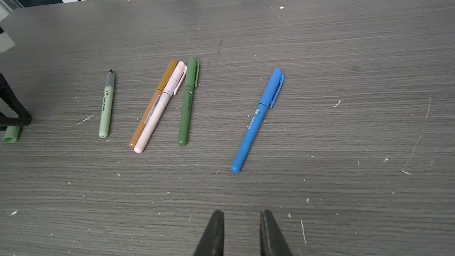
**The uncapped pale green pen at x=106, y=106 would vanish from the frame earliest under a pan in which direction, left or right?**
Right

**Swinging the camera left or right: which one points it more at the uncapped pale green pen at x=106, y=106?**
Left

